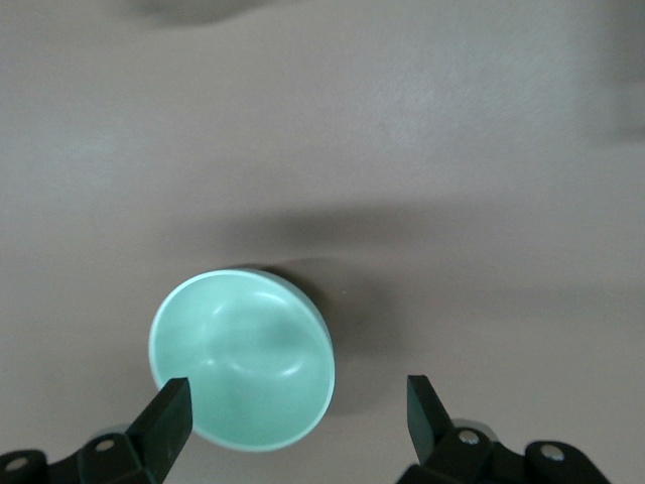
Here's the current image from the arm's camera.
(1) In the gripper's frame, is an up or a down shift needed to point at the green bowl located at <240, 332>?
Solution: Down.
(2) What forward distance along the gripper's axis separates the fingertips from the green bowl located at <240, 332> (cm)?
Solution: 14.9 centimeters.
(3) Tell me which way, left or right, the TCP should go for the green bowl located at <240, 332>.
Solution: Left.
